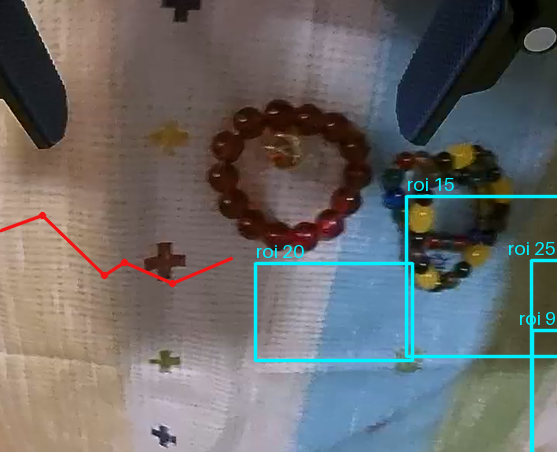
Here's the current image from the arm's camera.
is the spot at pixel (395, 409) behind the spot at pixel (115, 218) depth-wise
Yes
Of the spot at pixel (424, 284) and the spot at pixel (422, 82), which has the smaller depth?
That would be the spot at pixel (422, 82).
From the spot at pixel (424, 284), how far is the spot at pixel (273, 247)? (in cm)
approx 8.7 centimeters
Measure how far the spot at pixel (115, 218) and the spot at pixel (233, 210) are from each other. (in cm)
The distance is about 5.2 centimeters.
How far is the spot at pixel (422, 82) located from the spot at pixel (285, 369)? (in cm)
I get 19.0 centimeters.
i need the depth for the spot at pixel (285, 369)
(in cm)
Depth: 25.5 centimeters.
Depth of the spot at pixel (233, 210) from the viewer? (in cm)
Roughly 20.8 centimeters.
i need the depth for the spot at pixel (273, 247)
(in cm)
21.7 centimeters or so.
